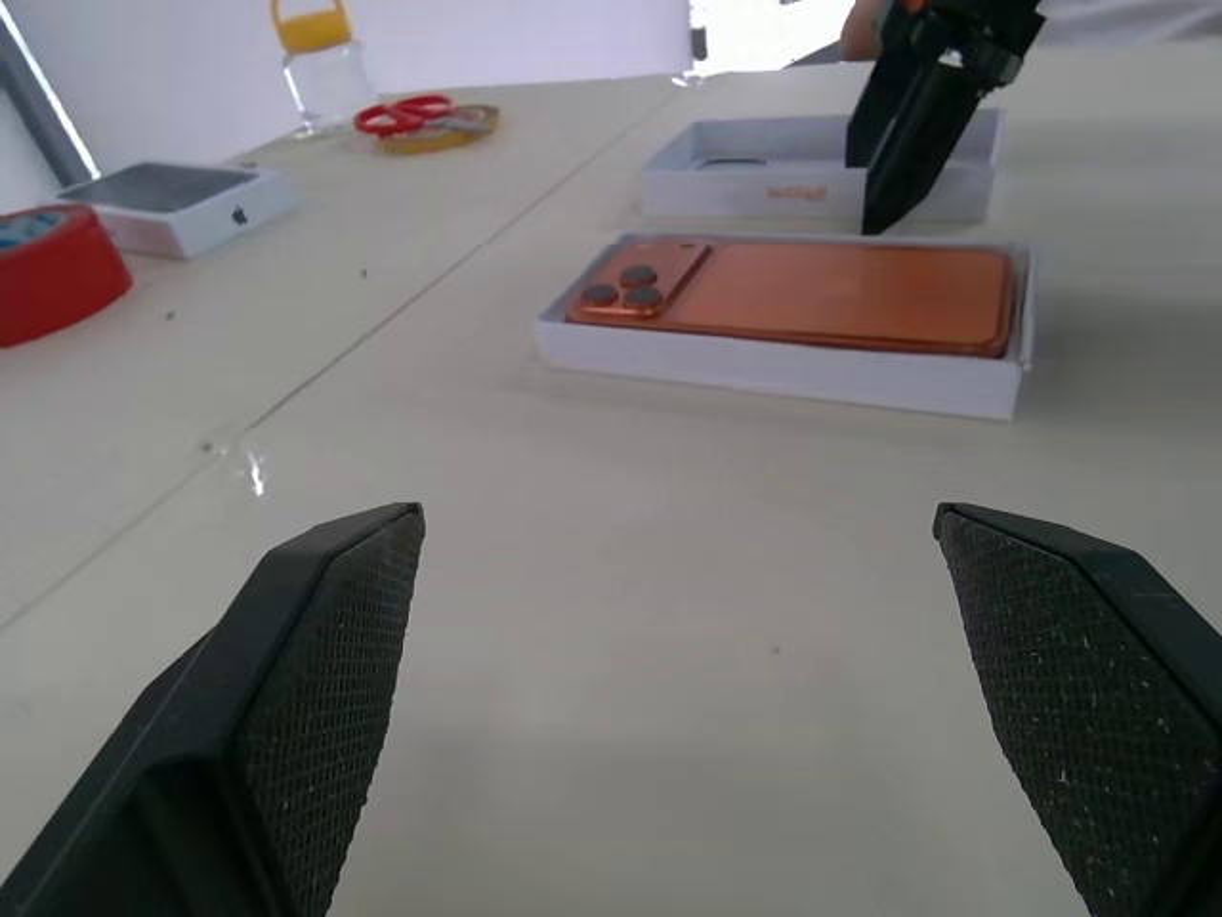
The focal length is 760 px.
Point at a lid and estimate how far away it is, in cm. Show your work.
Pixel: (319, 29)
Edges: (277, 26), (350, 26)
Apparent size = 350 − 277 = 73 px
Physical size ≈ 6.3 cm
Distance from the camera = focal length × physical size ÷ apparent size = 760 × 6.3 ÷ 73 = 65.6 cm
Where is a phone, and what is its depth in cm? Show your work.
Pixel: (663, 285)
Edges: (587, 279), (1012, 304)
Apparent size = √((1012 − 587)² + (304 − 279)²) = 426 px
Physical size ≈ 15.9 cm
Distance from the camera = focal length × physical size ÷ apparent size = 760 × 15.9 ÷ 426 = 28.4 cm
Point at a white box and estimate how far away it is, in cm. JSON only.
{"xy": [969, 386], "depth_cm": 23.4}
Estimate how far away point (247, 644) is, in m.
0.064
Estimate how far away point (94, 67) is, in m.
0.836
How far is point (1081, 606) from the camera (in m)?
0.073
